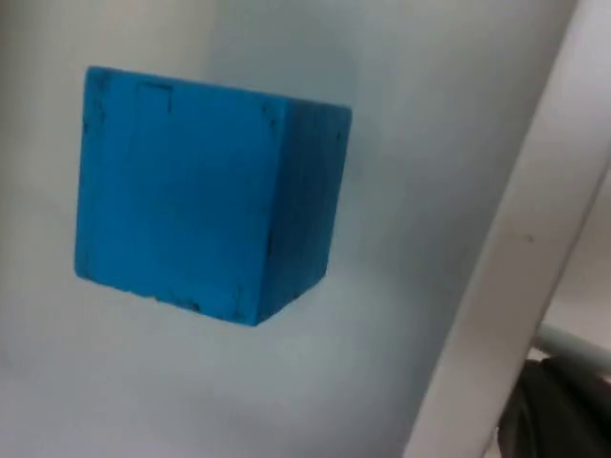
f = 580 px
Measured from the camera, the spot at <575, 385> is 10.3 cm away.
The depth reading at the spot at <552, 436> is 8.8 cm.
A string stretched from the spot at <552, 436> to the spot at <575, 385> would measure 1.9 cm.
